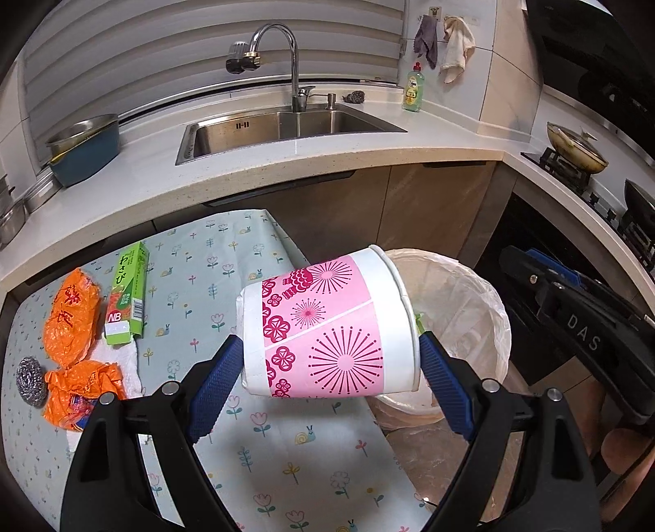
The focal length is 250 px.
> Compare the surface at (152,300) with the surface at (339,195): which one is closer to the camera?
The surface at (152,300), I think.
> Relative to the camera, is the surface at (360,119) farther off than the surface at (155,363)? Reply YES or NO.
YES
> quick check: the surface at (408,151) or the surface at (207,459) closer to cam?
The surface at (207,459) is nearer the lens.
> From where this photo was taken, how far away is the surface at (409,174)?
Estimated at 56.6 centimeters.
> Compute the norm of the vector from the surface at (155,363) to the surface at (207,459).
I get 12.0 centimeters.
